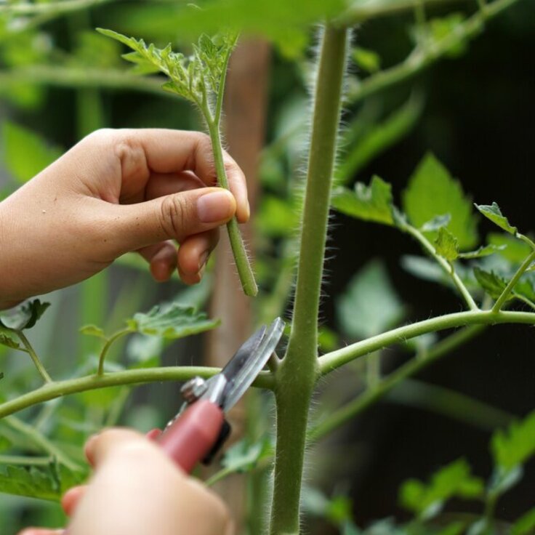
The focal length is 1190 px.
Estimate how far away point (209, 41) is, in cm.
58.2
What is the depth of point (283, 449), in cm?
61.6
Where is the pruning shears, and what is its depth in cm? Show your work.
Pixel: (215, 402)
Opposite edges: (171, 457), (279, 318)
Apparent span = sqrt((279 - 171)^2 + (457 - 318)^2) = 176 px
Real span ≈ 8.4 cm
Distance = focal length * real span / apparent span = 1190 * 8.4 / 176 = 56.8 cm
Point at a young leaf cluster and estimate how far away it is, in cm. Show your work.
Pixel: (183, 67)
Opposite edges: (99, 31), (224, 78)
Apparent span = sqrt((224 - 99)^2 + (78 - 31)^2) = 134 px
Real span ≈ 6.7 cm
Distance = focal length * real span / apparent span = 1190 * 6.7 / 134 = 59.5 cm
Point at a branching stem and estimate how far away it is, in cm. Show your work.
Pixel: (232, 222)
Opposite edges: (211, 121), (250, 295)
Apparent span = sqrt((250 - 211)^2 + (295 - 121)^2) = 178 px
Real span ≈ 9.0 cm
Distance = focal length * real span / apparent span = 1190 * 9.0 / 178 = 60.2 cm
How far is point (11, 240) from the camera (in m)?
0.659
